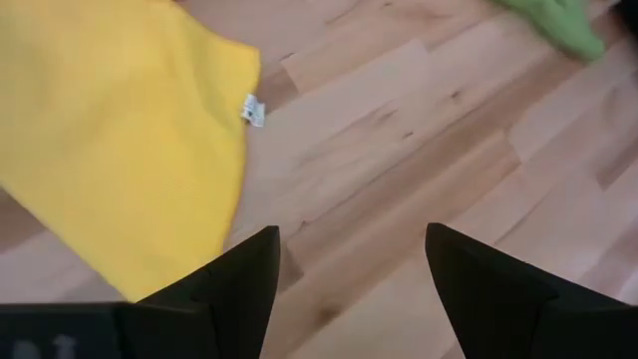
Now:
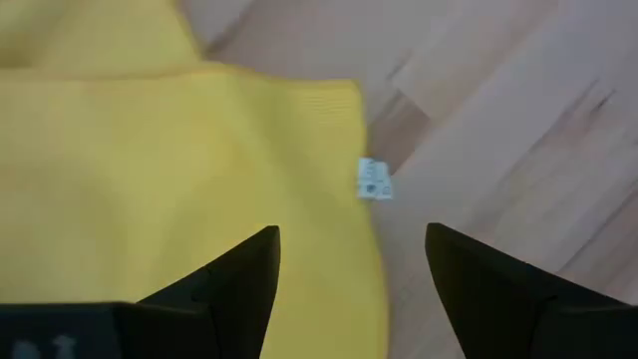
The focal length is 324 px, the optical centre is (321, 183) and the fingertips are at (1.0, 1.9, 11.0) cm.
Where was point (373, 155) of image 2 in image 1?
[257, 96]
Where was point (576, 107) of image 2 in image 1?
[377, 111]
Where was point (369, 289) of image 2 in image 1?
[231, 175]
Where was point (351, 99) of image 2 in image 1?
[254, 58]
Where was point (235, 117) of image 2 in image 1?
[174, 40]
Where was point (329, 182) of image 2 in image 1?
[224, 101]
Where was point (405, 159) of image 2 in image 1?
[276, 108]
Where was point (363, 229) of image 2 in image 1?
[238, 137]
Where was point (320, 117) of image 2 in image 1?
[231, 61]
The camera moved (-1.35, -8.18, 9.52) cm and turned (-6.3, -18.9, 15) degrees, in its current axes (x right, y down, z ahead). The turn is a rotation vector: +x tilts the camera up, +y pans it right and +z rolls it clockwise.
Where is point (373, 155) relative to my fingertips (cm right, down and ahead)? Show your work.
Match in image 1: (257, 96)
Lens distortion: small
Without the rotation = (257, 96) rotated by (6.3, 18.9, -15) degrees = (338, 65)
Parallax in y = 65 - 155 = -90 px
Pixels from centre = 65 - 183 = -118 px
Depth = (focal length * move down - pixels from centre * move ahead) / parallax = (324 * (-8.18) - (-118) * 9.52) / (-90) = (-2650.32 - (-1123.36)) / (-90) = -1526.96 / (-90) = 17.0 cm
Right of the camera = (x - centre x) * depth / focal length = (373 - 321) * 17.0 / 324 = 2.7 cm
Down from the camera = (y - centre y) * depth / focal length = (155 - 183) * 17.0 / 324 = -1.5 cm
Offset = (right, down, depth) - fingertips = (2.7, -1.5, 17.0) - (1.0, 1.9, 11.0) = (1.7, -3.4, 6.0) cm
Between the fingers? no
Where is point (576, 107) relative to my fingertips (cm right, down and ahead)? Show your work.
Match in image 1: (377, 111)
Lens distortion: small
Without the rotation = (377, 111) rotated by (6.3, 18.9, -15) degrees = (471, 33)
Parallax in x = 471 - 576 = -105 px
Pixels from centre = 471 - 321 = 150 px
Depth = (focal length * move right - pixels from centre * move ahead) / parallax = (324 * (-1.35) - 150 * 9.52) / (-105) = (-437.4 - 1428) / (-105) = -1865.4 / (-105) = 17.8 cm
Right of the camera ~ 14.2 cm
Down from the camera ~ -4.2 cm
Offset = (right, down, depth) - fingertips = (14.2, -4.2, 17.8) - (1.0, 1.9, 11.0) = (13.2, -6.1, 6.8) cm
Between the fingers? no
